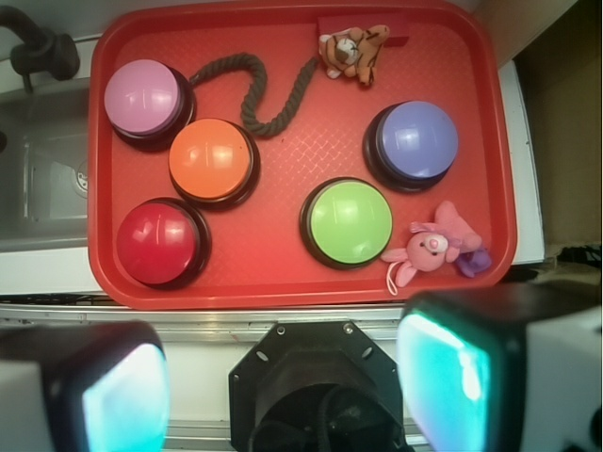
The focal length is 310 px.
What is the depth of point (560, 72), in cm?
27.9
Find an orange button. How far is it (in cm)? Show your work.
Pixel: (212, 160)
Edges: (169, 163), (259, 163)
Apparent size = 259 − 169 = 90 px
Physical size ≈ 8.1 cm
Depth = focal length × physical size ÷ apparent size = 310 × 8.1 ÷ 90 = 27.9 cm
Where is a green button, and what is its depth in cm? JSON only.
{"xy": [350, 221], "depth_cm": 26.9}
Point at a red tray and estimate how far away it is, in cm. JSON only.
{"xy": [284, 283], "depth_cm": 29.4}
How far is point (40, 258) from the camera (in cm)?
29.3
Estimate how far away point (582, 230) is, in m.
0.273
